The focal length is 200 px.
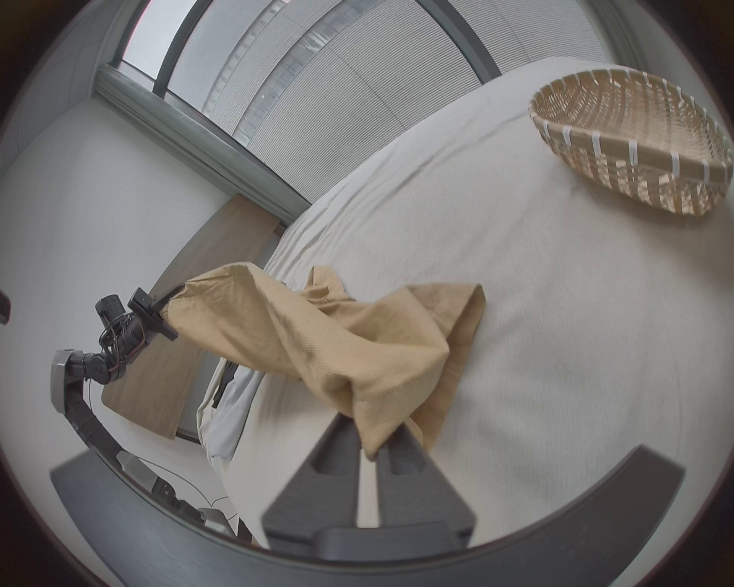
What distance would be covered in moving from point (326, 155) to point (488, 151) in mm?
1214

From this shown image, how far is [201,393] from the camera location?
703 mm

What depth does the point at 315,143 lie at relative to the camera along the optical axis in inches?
43.04

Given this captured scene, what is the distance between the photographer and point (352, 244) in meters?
0.425

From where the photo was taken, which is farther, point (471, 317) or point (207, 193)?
point (207, 193)

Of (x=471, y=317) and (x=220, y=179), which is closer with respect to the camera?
(x=471, y=317)

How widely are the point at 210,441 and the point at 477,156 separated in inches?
32.75

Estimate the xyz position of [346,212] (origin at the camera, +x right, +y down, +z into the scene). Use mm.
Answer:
(-59, -248, 578)

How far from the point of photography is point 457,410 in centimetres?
13.0

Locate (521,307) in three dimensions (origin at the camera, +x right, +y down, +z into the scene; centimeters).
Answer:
(12.5, 1.1, 13.4)

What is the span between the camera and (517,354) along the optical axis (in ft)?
0.397

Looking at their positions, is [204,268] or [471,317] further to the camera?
[204,268]

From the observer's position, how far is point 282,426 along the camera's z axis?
0.880ft

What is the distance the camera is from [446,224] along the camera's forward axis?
25.2cm

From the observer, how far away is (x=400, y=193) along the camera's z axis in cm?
39.8

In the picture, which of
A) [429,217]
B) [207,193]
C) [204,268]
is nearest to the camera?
[429,217]

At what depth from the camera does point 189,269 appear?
0.842m

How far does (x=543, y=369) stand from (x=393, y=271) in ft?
0.700

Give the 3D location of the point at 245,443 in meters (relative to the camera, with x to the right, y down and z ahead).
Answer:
(-0.254, 0.316, 0.315)

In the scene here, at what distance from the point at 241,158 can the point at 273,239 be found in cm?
59.2

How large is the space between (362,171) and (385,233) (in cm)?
64.6

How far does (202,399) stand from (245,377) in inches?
24.42

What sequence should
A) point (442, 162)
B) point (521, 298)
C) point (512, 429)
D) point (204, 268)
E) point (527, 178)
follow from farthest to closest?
point (204, 268)
point (442, 162)
point (527, 178)
point (521, 298)
point (512, 429)
